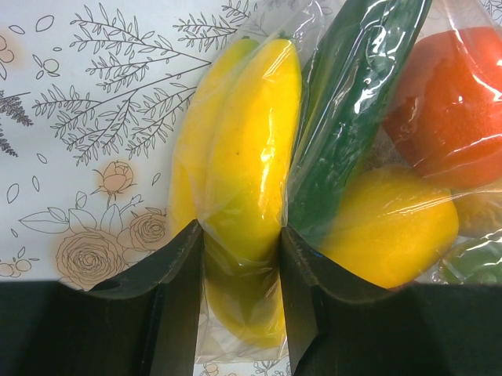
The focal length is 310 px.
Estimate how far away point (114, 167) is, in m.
0.176
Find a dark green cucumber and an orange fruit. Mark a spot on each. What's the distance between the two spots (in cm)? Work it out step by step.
Dark green cucumber: at (354, 68), depth ≈ 13.4 cm
Orange fruit: at (443, 121), depth ≈ 13.4 cm
Gap in the image plane ≈ 4.6 cm
Depth gap = 13.4 − 13.4 = 0.0 cm
Total distance = √(gap in the image plane² + depth gap²) = √(4.6² + 0.0²) = 4.6 cm
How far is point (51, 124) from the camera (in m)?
0.162
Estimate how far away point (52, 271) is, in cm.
18.8
